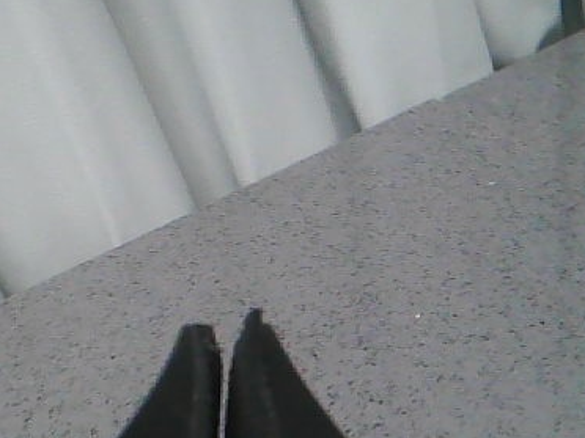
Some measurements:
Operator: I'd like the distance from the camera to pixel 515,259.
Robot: 49.0 centimeters
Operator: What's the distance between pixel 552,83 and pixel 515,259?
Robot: 21.3 centimeters
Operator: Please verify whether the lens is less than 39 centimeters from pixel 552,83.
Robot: no
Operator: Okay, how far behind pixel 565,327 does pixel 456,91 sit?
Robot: 21.8 centimeters
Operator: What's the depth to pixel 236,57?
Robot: 55.4 centimeters
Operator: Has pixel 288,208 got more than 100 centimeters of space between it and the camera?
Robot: no
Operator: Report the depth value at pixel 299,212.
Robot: 57.0 centimeters
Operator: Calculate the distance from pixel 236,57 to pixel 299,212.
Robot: 12.3 centimeters
